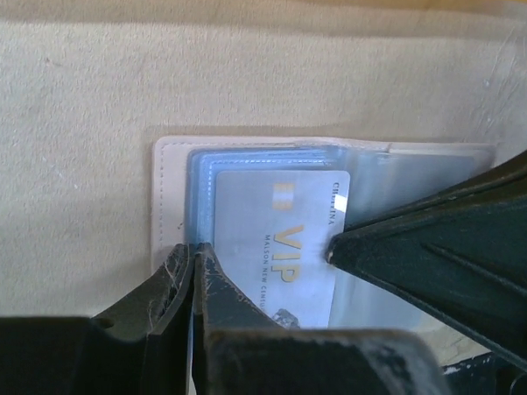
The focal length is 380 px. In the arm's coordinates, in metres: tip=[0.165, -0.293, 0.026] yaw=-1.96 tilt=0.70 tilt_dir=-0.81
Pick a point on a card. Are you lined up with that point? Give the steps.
Card: at (279, 207)
Going straight down, the gripper lands at: (185, 240)
Offset right in the image: about 0.040 m
Offset up in the image: about 0.014 m
Image right, in the arm's axes = (cos(yaw), sin(yaw)) = (cos(-1.96), sin(-1.96)) = (-0.379, -0.925)
Image up, in the arm's axes = (-sin(yaw), cos(yaw)) = (0.925, -0.379)
Move = offset right * image right + offset up * image up = 0.040 * (-0.379, -0.925) + 0.014 * (0.925, -0.379) = (-0.002, -0.042) m
New position = tip + move = (0.165, -0.293) + (-0.002, -0.042) = (0.163, -0.335) m
Length of the move = sqrt((-0.002)^2 + (-0.042)^2) = 0.042 m
Lined up (within 0.02 m)? 0.042 >= 0.02, so no
